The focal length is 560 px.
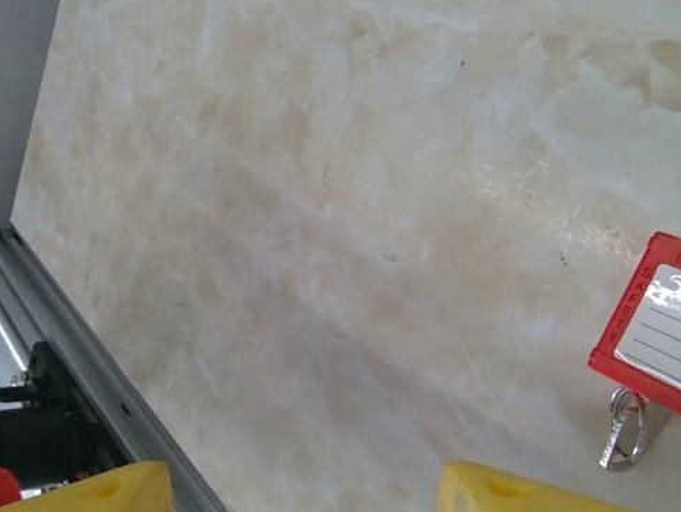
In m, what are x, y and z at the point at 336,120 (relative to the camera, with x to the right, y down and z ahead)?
(-0.003, -0.065, 0.272)

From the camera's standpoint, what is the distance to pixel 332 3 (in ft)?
0.911

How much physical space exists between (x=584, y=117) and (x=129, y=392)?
33.8cm

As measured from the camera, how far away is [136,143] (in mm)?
391

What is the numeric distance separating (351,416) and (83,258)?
288 millimetres

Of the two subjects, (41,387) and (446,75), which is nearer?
(446,75)

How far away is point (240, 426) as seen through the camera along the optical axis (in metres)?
0.302

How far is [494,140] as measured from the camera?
21.9cm

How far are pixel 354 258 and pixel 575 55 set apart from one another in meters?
0.119

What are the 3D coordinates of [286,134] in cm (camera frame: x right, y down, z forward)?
(-2.9, -6.3, 29.3)

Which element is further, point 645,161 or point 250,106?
point 250,106

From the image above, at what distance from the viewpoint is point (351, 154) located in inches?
10.39

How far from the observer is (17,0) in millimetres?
536

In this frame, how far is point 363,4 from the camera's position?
0.265 meters

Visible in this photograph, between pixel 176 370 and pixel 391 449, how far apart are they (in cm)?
16.3

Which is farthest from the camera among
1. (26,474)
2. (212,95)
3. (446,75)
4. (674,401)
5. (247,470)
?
(26,474)

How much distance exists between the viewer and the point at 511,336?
0.688 feet

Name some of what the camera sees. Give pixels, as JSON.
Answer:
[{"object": "key ring", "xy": [623, 429]}]
